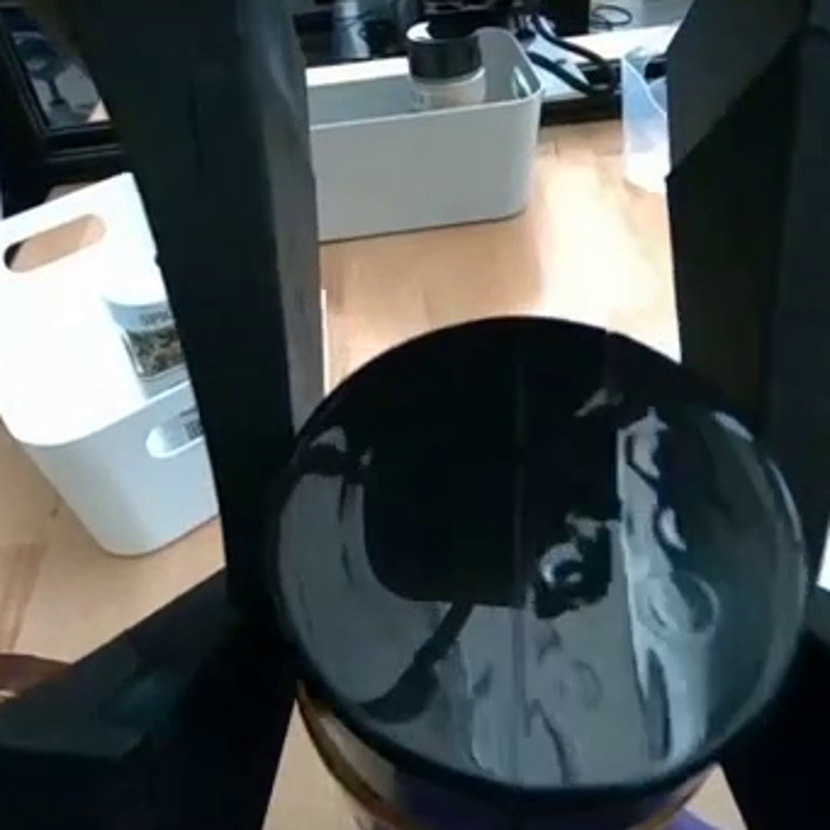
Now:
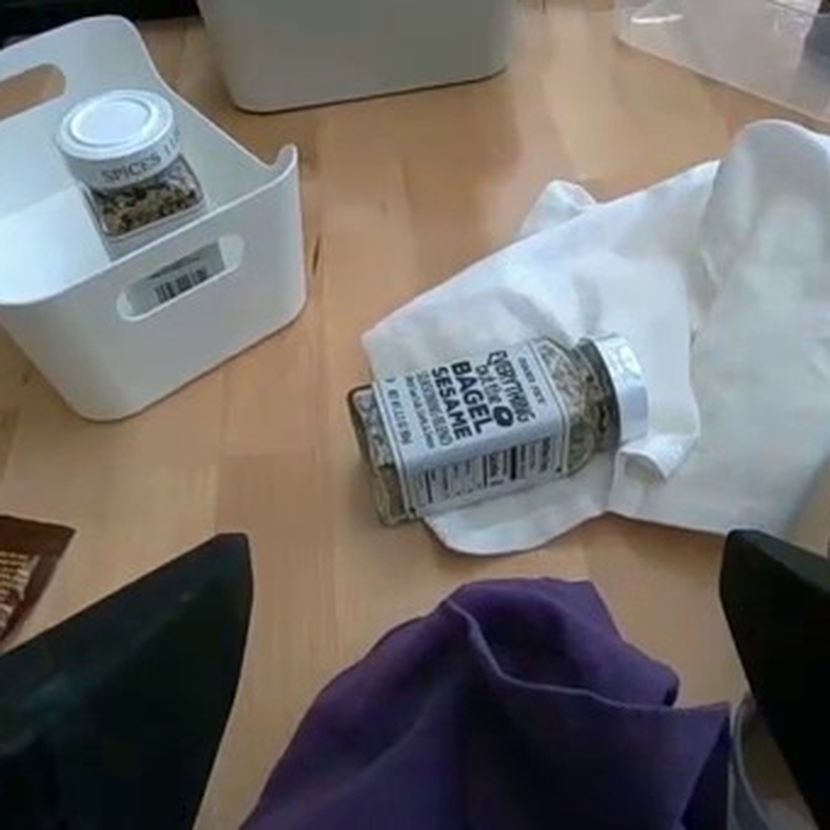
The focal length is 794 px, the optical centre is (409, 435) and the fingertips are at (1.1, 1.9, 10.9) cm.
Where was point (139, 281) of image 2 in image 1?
[171, 419]
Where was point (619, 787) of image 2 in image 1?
out of view
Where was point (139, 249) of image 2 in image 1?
[172, 388]
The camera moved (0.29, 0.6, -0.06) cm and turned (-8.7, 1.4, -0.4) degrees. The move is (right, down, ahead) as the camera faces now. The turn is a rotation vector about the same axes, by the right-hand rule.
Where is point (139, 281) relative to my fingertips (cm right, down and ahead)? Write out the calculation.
Match in image 1: (171, 419)
Lens distortion: small, but the parallax is too slight for a reliable depth
Depth by eye ≈ 31.4 cm
Right of the camera = (x − centre x) × depth / focal length = (139 − 409) × 31.4 / 794 = -10.7 cm
Down from the camera = (y − centre y) × depth / focal length = (281 − 435) × 31.4 / 794 = -6.1 cm
From the fingertips = (right, down, depth) − fingertips = (-10.7, -6.1, 31.4) − (1.1, 1.9, 10.9) = (-11.8, -8.0, 20.5) cm
Would closing now pinch that exact spot? no
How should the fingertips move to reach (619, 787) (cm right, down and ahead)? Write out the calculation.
Match in image 1: out of view, so can't triangulate
Depth by eye ≈ 16.5 cm
Right of the camera = (x − centre x) × depth / focal length = (619 − 409) × 16.5 / 794 = 4.4 cm
Down from the camera = (y − centre y) × depth / focal length = (787 − 435) × 16.5 / 794 = 7.3 cm
From the fingertips = (right, down, depth) − fingertips = (4.4, 7.3, 16.5) − (1.1, 1.9, 10.9) = (3.3, 5.4, 5.6) cm
Would closing now pinch that exact spot? no
